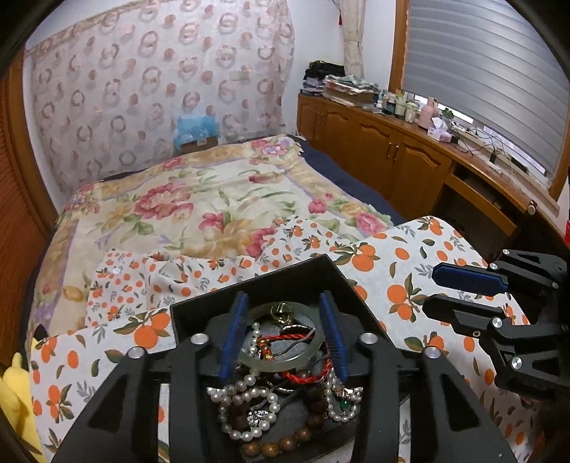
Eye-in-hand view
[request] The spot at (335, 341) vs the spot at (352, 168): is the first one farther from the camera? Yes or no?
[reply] no
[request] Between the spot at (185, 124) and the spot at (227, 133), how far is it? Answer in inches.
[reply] 14.9
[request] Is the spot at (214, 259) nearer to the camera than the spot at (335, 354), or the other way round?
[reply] spot at (335, 354)
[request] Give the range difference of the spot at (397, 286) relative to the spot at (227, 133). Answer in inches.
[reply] -58.0
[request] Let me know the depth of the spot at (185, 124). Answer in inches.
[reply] 57.9
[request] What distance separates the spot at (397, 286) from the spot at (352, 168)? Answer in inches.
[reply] 59.6
